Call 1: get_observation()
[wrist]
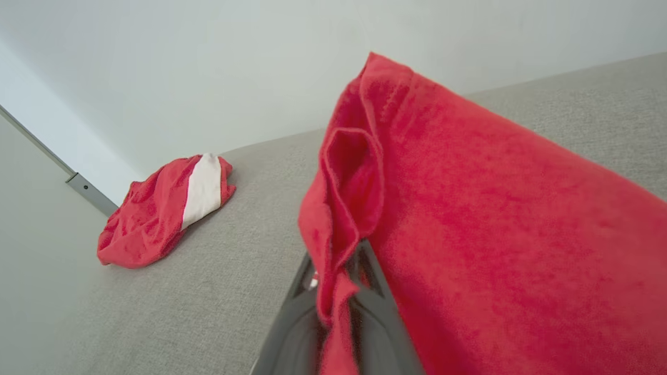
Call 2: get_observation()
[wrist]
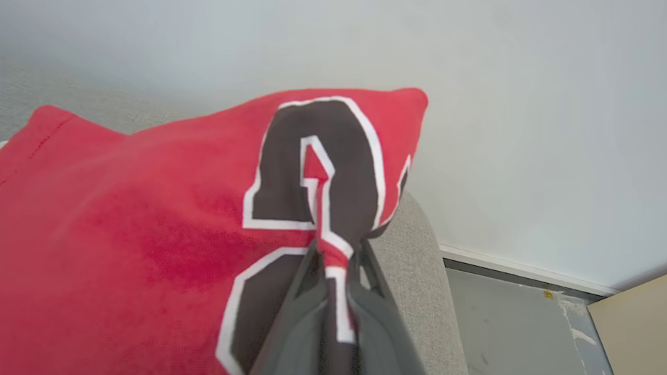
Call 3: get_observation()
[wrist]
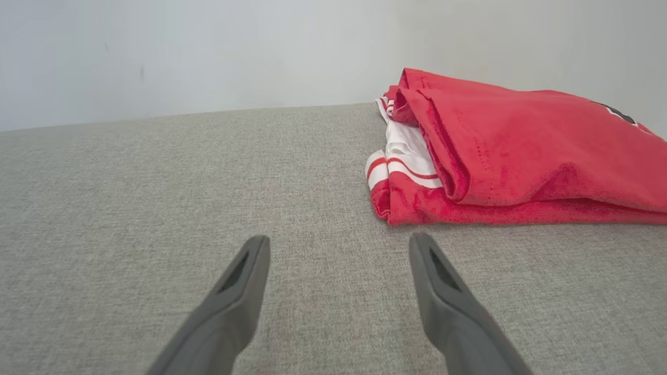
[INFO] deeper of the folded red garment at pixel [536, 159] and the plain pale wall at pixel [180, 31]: the plain pale wall
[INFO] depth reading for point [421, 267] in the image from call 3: 4 inches
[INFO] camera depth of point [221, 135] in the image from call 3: 11 inches
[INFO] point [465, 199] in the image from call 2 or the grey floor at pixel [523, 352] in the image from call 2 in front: point [465, 199] in the image from call 2
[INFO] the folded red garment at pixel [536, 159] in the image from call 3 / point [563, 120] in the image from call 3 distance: 2 inches
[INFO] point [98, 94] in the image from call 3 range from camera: 20 inches
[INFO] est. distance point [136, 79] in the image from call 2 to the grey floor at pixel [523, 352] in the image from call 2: 30 inches
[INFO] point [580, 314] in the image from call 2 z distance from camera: 30 inches
